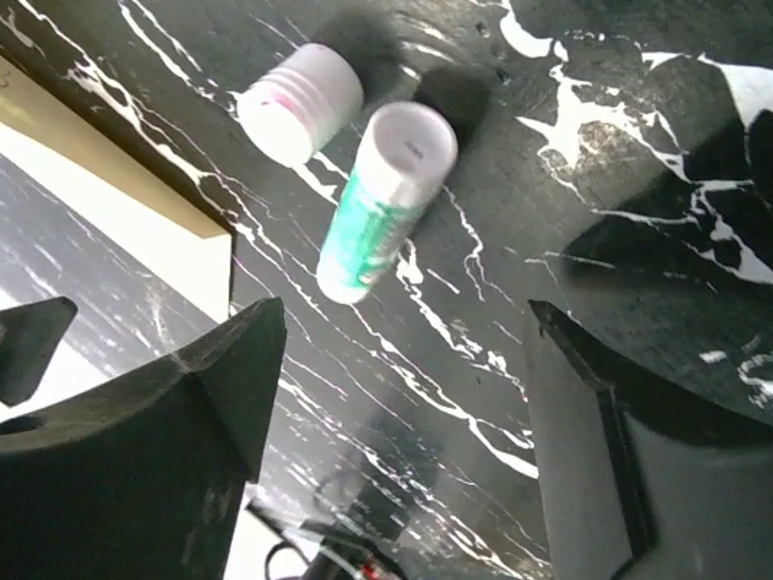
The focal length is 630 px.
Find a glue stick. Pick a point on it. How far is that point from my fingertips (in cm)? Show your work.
Where the fingertips would meet: at (399, 313), depth ≈ 14.9 cm
Glue stick: at (407, 149), depth ≈ 12.8 cm
Forward = object depth - fingertip depth = 12.8 - 14.9 = -2.1 cm
Right of the fingertips ≈ 0.3 cm
Down from the fingertips ≈ -3.6 cm
Total distance = sqrt(forward^2 + right^2 + down^2) = sqrt((-2.1)^2 + 0.3^2 + (-3.6)^2) = 4.2 cm
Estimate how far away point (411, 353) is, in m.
0.229
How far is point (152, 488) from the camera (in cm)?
7.8
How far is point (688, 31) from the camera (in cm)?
9.4
